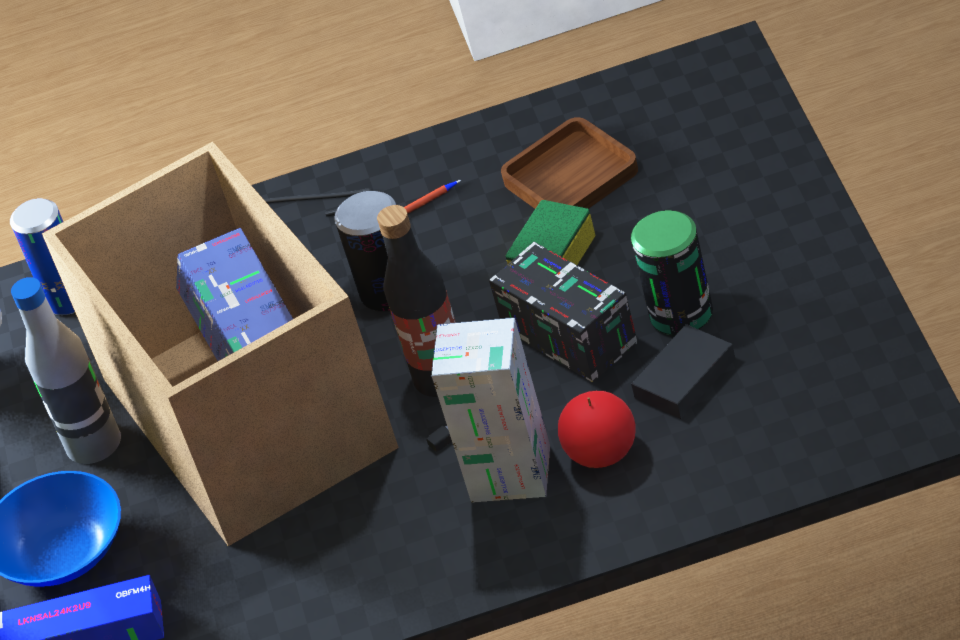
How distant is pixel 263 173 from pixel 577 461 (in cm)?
156.9

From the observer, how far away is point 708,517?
113.36 inches

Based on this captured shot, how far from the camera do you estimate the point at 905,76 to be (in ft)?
13.991

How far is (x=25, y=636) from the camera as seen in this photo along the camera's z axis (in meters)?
2.895

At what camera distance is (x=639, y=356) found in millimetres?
3048

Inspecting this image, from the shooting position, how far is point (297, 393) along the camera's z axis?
2.912 metres

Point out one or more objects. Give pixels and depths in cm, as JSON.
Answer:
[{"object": "can", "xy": [672, 271], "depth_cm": 298.8}, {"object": "plug", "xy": [439, 438], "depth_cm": 300.7}]

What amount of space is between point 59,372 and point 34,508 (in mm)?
148

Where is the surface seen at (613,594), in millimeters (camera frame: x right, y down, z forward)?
(166, 341, 3707)

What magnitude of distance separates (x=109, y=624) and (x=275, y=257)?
0.418 metres

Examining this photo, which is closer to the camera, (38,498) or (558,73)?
(38,498)

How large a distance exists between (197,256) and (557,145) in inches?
19.09

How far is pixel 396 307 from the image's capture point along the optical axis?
2983 mm

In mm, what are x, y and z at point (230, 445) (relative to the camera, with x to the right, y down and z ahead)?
(-243, 122, 2905)

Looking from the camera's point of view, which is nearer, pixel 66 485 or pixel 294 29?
pixel 66 485

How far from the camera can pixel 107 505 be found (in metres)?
3.020

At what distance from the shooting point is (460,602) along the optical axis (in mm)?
2868

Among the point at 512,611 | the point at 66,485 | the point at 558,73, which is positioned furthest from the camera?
the point at 558,73
